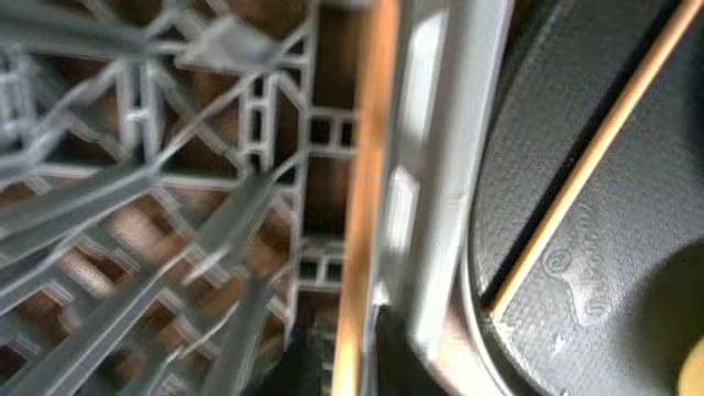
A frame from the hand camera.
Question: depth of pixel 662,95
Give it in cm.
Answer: 17.2 centimeters

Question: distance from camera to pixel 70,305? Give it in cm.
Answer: 17.3 centimeters

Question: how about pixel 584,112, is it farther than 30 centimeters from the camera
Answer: no

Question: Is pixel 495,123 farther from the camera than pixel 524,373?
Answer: no

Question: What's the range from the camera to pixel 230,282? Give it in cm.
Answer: 18.7 centimeters

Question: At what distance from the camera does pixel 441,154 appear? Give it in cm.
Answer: 7.5 centimeters

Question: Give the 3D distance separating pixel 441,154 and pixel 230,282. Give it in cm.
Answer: 14.9 centimeters

